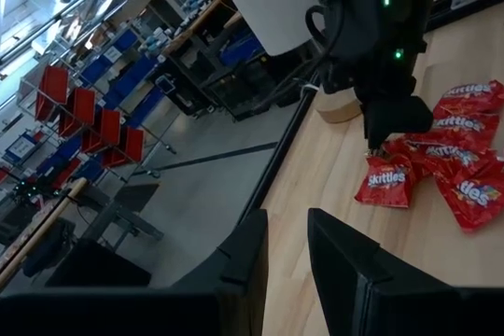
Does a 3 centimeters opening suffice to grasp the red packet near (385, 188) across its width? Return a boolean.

False

